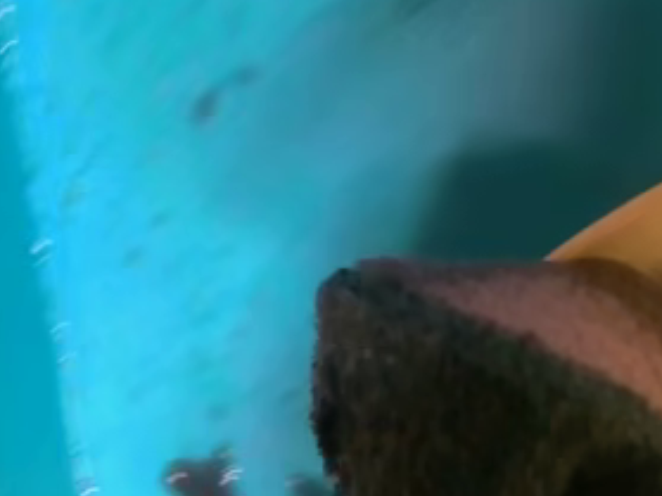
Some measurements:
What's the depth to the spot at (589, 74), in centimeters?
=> Looks like 9.1 cm.
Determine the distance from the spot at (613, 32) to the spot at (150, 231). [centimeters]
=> 7.7 cm or so.
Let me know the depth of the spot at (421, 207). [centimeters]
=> Roughly 10.6 cm from the viewpoint.
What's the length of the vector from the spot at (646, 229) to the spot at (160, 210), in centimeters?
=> I'd say 7.4 cm.
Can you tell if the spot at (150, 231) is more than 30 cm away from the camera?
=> no
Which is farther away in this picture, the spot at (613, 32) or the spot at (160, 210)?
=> My answer is the spot at (160, 210).
